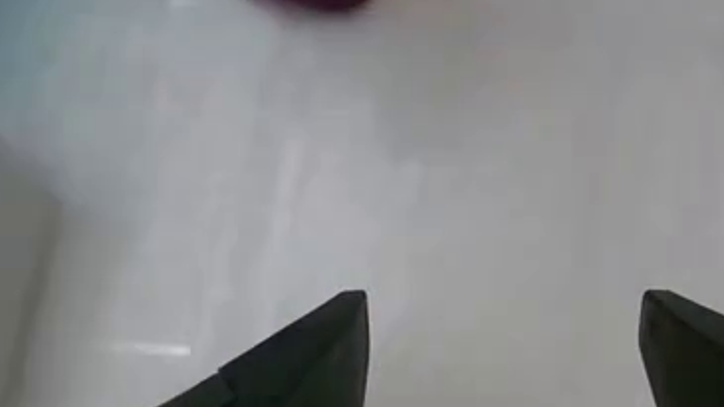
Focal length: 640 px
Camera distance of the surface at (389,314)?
around 9.9 inches
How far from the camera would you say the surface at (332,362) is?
around 3.3 inches
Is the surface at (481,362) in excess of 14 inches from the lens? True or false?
false
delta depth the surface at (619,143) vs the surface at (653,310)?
around 6.5 inches
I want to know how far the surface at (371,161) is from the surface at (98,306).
around 4.6 inches
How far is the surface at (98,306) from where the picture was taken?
around 10.1 inches
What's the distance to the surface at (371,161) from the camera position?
around 10.6 inches
